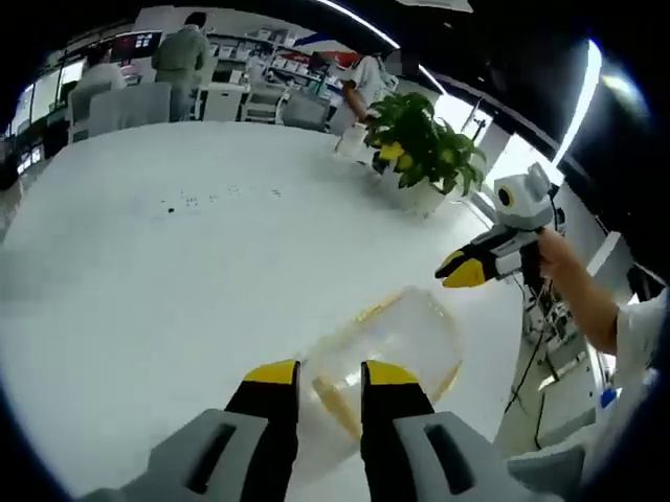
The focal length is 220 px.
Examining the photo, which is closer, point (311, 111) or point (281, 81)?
point (311, 111)

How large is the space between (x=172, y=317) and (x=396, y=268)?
14.21 inches

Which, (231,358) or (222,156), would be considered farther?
(222,156)

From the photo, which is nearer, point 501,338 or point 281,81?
point 501,338

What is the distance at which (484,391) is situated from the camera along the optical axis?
0.254 meters

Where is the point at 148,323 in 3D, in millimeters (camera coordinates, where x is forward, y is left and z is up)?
(166, 192, -68)

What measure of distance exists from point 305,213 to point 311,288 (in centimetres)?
17.2

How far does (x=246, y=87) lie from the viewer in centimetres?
189.0

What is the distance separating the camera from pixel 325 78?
297.5 cm

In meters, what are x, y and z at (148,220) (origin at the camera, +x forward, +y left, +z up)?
(0.250, 0.280, 0.059)

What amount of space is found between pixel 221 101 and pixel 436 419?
113.90 inches

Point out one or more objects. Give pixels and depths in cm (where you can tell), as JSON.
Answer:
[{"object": "potted green plant", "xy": [425, 141], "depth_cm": 45.8}, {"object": "clear plastic food container", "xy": [404, 334]}, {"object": "white table", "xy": [158, 272], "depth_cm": 21.0}]

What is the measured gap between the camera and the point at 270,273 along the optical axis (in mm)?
283

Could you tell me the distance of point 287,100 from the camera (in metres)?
2.244

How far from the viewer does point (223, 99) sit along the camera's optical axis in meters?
1.837

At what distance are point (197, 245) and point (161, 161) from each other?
0.310 meters

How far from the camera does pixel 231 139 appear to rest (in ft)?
1.857

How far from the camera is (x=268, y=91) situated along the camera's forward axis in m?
2.055
